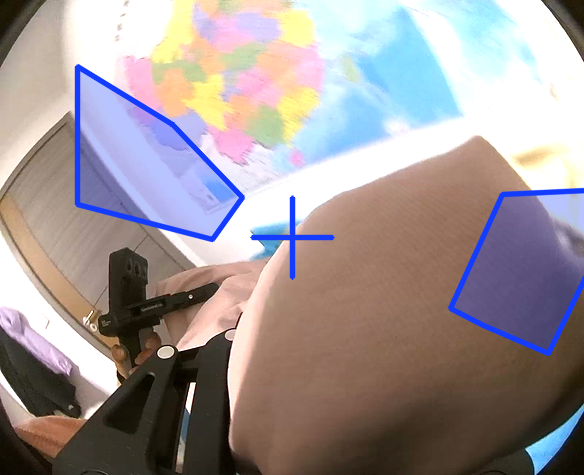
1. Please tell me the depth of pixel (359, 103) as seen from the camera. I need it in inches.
9.0 inches
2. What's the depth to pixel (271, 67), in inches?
9.5 inches
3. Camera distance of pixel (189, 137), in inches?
18.0 inches
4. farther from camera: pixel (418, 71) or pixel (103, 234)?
pixel (103, 234)
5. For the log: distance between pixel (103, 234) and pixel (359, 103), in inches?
60.2 inches
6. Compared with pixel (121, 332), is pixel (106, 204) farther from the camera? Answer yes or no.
yes
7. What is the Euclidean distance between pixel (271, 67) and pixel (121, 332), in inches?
15.0 inches
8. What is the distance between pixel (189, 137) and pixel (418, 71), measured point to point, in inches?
19.2 inches
